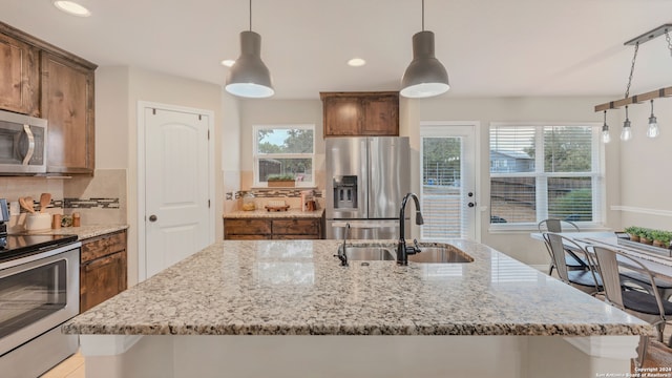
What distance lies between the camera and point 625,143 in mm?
4176

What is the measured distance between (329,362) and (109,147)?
10.00 ft

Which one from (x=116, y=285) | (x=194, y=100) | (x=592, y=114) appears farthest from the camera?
(x=592, y=114)

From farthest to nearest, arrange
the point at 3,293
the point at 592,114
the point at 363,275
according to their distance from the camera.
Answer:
the point at 592,114 → the point at 3,293 → the point at 363,275

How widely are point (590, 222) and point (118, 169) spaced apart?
583 cm

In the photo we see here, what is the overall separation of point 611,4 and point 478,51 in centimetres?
91

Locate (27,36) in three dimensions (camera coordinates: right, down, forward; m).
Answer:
(-2.36, -1.17, 2.36)

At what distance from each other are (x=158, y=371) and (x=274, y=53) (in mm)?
2485

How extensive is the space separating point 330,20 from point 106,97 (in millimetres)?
2343

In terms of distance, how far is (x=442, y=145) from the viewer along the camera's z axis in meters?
4.32

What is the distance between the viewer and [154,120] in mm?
3143

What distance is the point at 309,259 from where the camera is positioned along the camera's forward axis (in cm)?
160

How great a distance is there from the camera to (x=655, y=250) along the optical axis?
7.83 ft

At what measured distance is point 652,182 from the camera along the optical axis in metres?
3.83

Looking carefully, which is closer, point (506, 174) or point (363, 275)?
point (363, 275)

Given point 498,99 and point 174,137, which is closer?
point 174,137

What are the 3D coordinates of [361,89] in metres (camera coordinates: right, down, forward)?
(0.32, -1.22, 3.79)

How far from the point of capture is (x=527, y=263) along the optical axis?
14.0 feet

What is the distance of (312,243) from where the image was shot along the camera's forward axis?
2.03 metres

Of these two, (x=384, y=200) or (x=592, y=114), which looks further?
(x=592, y=114)

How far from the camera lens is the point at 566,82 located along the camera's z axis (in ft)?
11.8

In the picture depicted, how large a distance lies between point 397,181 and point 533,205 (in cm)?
223

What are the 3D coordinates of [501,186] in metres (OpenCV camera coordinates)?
(2.31, -0.04, 4.32)
